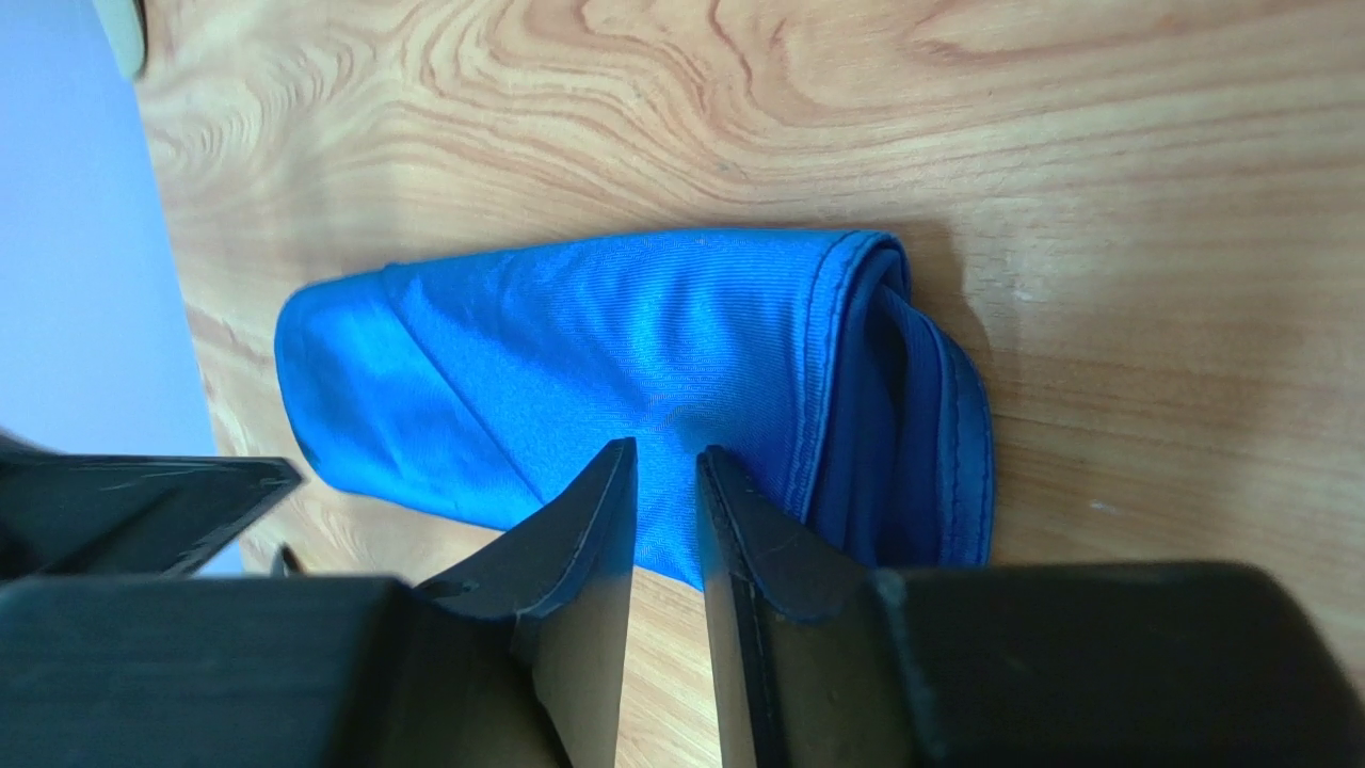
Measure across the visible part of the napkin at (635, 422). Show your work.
Actual span ≈ 8.0 cm
Endpoints: (618, 236), (649, 570)
Apparent span = √((649 - 618)² + (570 - 236)²) = 335 px
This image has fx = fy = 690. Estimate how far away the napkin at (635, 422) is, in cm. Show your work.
Distance from the camera = focal length × actual span / apparent span = 690 × 8.0 / 335 = 16.5 cm
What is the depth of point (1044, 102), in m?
0.10
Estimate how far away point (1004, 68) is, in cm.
10.0
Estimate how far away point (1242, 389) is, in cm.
8.9
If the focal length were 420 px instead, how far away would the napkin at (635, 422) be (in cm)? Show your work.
Distance from the camera = focal length × actual span / apparent span = 420 × 8.0 / 335 = 10.0 cm
